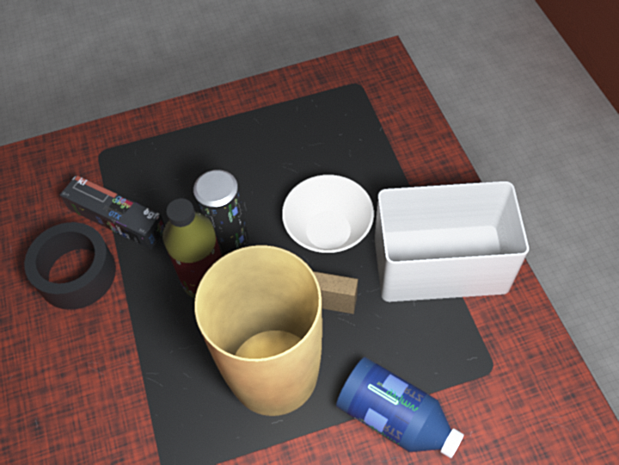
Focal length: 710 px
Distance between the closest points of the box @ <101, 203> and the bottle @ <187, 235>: 5.8 centimeters
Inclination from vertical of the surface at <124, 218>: 90 deg
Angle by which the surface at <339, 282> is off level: 0 deg
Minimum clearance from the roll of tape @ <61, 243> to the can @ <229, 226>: 13.0 centimeters
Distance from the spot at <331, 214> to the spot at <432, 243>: 14.4 centimeters
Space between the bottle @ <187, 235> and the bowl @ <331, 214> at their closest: 9.0 centimeters
